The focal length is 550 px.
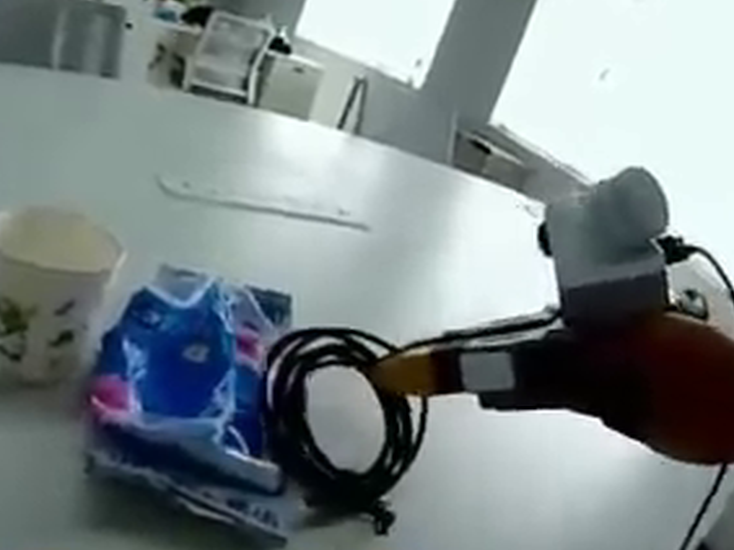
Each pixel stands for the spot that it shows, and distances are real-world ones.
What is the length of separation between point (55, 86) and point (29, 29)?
0.892ft

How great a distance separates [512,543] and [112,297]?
32.5 centimetres

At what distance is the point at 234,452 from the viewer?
244 millimetres

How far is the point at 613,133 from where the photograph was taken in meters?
2.624

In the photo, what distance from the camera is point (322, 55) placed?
416.3 cm

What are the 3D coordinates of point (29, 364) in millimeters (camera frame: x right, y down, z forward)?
(-173, 46, 243)

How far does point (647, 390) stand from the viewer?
0.834 feet

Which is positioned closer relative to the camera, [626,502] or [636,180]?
[636,180]

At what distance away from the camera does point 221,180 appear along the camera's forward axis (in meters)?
0.668

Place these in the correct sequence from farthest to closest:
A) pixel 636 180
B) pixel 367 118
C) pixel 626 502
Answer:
1. pixel 367 118
2. pixel 626 502
3. pixel 636 180

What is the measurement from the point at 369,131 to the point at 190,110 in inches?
34.69

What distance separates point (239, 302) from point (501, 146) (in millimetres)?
2925

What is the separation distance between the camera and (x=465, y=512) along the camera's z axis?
0.331 m

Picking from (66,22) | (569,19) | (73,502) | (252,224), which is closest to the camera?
(73,502)

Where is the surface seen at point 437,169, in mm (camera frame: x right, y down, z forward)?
(201, -285, 1487)

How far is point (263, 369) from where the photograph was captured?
0.320 meters

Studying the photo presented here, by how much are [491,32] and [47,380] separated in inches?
135.32

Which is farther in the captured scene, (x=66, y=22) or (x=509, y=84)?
(x=509, y=84)

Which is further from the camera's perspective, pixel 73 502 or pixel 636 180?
pixel 636 180

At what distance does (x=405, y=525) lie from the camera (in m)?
0.297

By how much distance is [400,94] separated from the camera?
1.823m

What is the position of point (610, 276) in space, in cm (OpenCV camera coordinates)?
(12.5, -0.2, 25.9)

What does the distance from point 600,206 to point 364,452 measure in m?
0.204
